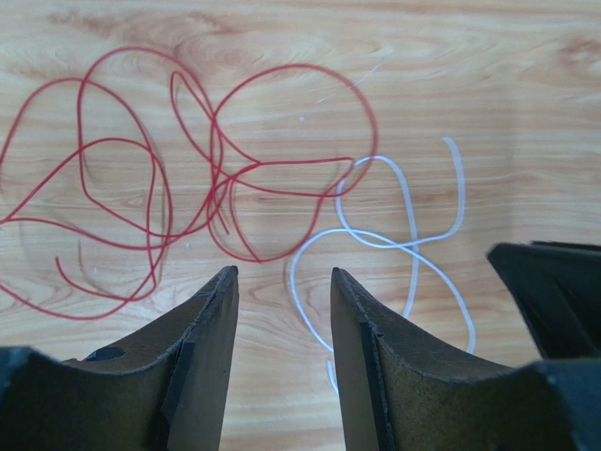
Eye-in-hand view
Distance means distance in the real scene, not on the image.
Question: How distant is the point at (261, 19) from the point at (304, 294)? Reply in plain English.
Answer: Going straight from the point at (304, 294) to the point at (261, 19) covers 8.0 inches.

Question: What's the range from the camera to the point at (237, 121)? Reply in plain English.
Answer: The z-distance from the camera to the point at (237, 121) is 11.5 inches.

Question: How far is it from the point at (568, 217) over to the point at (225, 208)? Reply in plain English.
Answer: From the point at (568, 217) to the point at (225, 208) it is 10.6 inches.

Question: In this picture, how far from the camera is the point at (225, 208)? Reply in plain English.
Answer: Seen from the camera, the point at (225, 208) lies at a depth of 11.5 inches.

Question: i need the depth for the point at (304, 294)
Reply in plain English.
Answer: The point at (304, 294) appears at a camera distance of 11.7 inches.

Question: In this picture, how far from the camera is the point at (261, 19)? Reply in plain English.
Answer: The depth of the point at (261, 19) is 11.6 inches.

